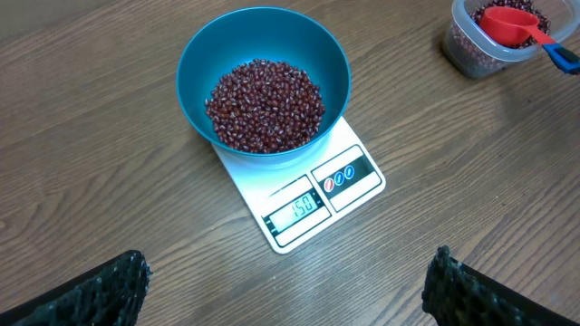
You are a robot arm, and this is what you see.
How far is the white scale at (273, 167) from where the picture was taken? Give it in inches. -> ~12.9 inches.
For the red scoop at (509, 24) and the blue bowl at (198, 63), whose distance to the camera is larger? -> The red scoop.
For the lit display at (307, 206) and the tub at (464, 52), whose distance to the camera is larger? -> The tub.
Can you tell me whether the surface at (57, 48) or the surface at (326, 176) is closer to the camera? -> The surface at (326, 176).
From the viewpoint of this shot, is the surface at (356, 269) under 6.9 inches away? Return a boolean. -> False
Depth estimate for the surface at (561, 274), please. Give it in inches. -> ~13.2 inches.
